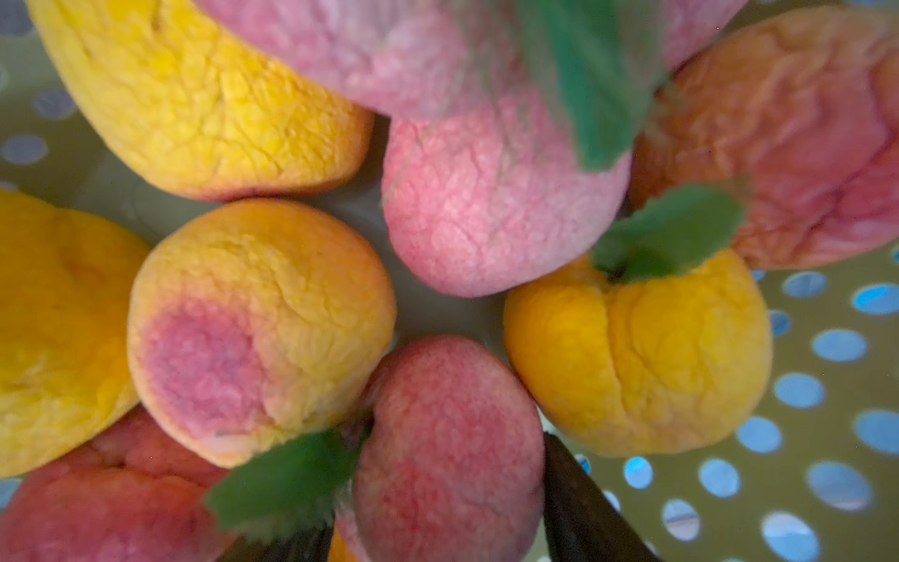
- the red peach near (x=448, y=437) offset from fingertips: Right by 0.1 inches / up by 1.1 inches / back by 0.6 inches
